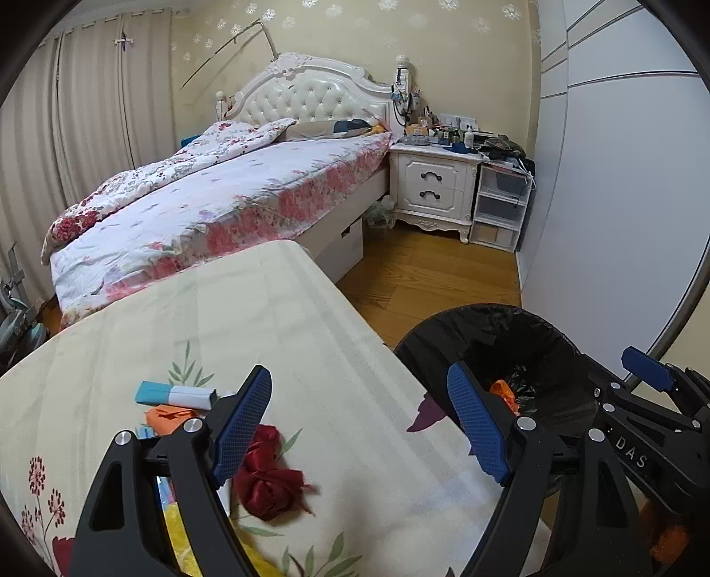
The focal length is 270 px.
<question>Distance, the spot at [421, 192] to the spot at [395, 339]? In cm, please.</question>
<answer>94 centimetres.</answer>
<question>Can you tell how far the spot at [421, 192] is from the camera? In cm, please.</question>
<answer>151 centimetres.</answer>
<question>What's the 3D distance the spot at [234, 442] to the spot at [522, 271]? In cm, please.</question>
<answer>154 centimetres.</answer>
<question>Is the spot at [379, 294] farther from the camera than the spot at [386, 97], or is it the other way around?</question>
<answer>The spot at [386, 97].</answer>
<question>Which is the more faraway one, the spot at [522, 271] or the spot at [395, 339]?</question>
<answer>The spot at [522, 271].</answer>
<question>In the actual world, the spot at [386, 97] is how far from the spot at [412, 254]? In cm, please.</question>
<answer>114 centimetres.</answer>
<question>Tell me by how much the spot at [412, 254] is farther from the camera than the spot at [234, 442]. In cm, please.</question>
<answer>143 centimetres.</answer>
